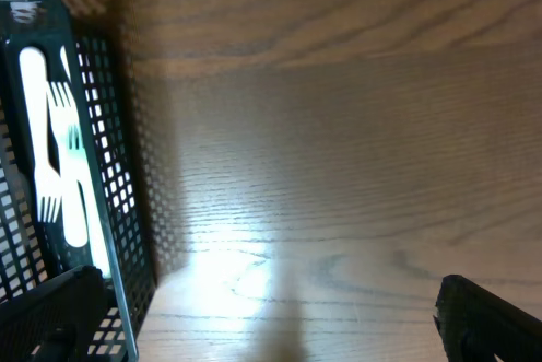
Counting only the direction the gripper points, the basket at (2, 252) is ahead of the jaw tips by 7 inches.
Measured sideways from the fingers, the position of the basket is 9 inches left.
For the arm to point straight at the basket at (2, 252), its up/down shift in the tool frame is 5 inches down.
